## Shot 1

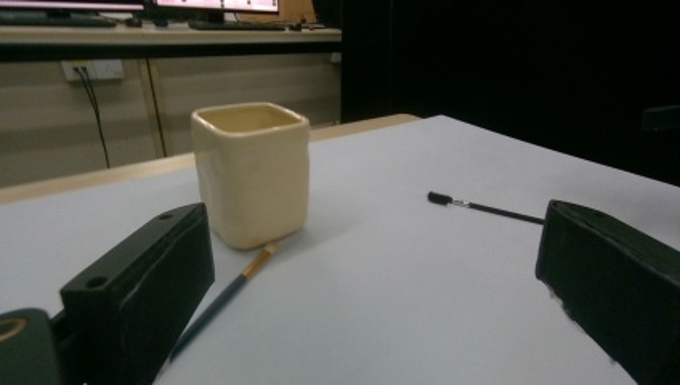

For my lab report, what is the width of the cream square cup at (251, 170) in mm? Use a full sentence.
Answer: Side to side, the width of the cream square cup at (251, 170) is about 94 millimetres.
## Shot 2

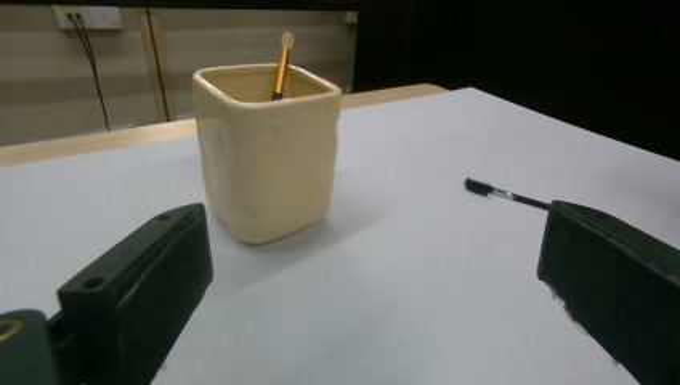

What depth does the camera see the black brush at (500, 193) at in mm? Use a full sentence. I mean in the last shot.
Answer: In camera coordinates, the black brush at (500, 193) has a depth of 357 millimetres.
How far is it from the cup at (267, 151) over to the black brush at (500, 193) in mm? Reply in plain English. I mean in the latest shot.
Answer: Straight-line distance, the cup at (267, 151) to the black brush at (500, 193): 257 millimetres.
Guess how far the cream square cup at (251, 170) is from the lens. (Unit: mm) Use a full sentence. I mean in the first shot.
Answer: In camera coordinates, the cream square cup at (251, 170) has a depth of 270 millimetres.
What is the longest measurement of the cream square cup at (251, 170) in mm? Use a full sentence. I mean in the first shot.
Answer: The longest side of the cream square cup at (251, 170) is approximately 134 millimetres.
